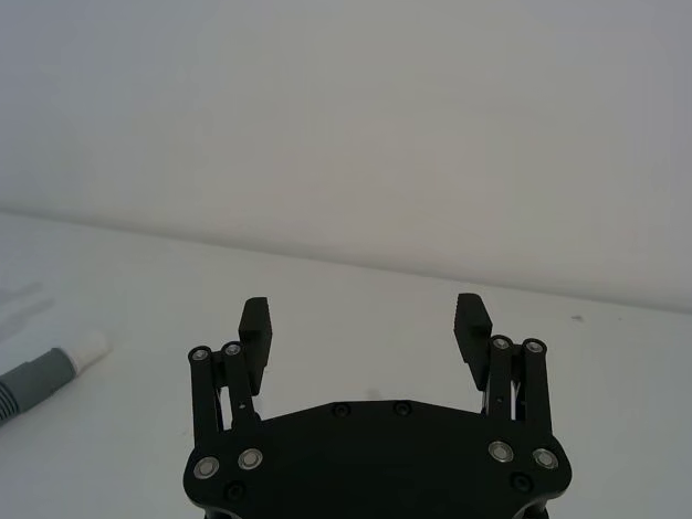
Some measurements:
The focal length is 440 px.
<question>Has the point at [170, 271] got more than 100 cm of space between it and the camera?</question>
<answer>nope</answer>
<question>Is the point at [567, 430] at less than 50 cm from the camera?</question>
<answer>yep</answer>
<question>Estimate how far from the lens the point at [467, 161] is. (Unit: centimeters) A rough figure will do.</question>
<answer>42 cm</answer>
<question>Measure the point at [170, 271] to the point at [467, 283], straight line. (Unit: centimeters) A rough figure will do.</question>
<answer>31 cm</answer>
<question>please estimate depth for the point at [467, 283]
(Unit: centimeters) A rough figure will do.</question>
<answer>47 cm</answer>
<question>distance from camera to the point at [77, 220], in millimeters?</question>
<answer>569 mm</answer>
